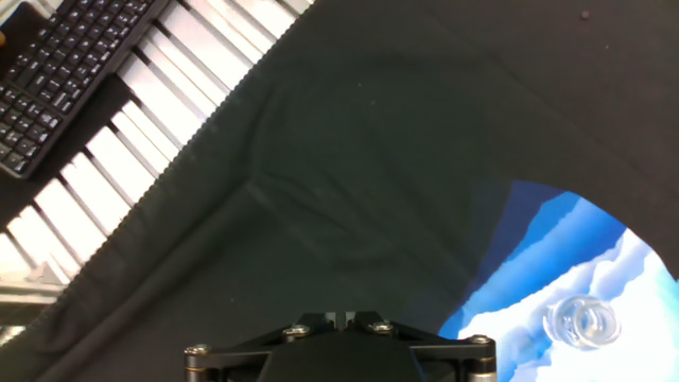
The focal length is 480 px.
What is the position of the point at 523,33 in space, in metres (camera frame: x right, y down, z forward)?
(0.195, -0.178, 0.521)

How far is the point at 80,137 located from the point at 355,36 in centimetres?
33.8

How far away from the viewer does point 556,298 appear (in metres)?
0.451

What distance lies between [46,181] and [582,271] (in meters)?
0.577

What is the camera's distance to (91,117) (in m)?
0.560

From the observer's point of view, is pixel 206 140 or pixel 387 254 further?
pixel 206 140

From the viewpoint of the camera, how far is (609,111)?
489 millimetres

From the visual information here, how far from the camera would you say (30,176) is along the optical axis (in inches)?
21.57

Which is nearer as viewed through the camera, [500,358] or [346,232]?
[500,358]

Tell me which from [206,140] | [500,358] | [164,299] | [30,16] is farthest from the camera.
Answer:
[30,16]

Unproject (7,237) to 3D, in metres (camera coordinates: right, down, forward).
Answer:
(-0.374, 0.044, 0.534)

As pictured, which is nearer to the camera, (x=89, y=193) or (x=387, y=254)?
(x=387, y=254)

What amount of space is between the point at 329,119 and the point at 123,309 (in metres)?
0.285

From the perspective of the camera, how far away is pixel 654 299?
0.440 meters

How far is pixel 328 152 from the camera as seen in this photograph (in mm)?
512

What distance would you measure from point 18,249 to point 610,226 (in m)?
0.619

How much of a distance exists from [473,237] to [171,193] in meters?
0.321

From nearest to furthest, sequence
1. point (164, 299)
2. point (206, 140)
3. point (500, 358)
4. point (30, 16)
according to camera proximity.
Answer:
point (500, 358), point (164, 299), point (206, 140), point (30, 16)

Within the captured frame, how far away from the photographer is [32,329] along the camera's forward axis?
1.529ft

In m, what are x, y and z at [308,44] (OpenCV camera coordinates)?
(-0.041, -0.176, 0.549)

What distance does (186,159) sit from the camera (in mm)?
528

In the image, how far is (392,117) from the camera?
51.4 centimetres

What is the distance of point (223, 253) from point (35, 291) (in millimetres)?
176
